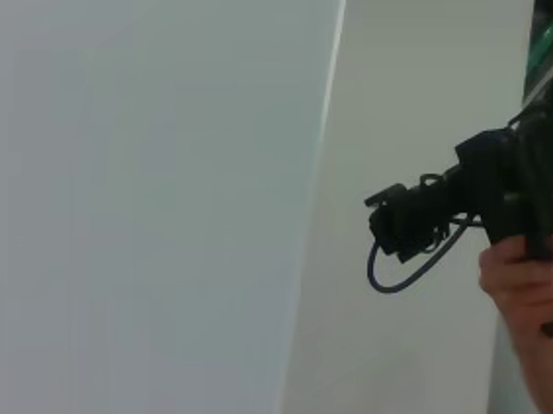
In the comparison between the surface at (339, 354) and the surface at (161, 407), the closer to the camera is the surface at (161, 407).
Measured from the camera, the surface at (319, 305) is 1.9 m away.
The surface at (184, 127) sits 0.8 m from the camera.
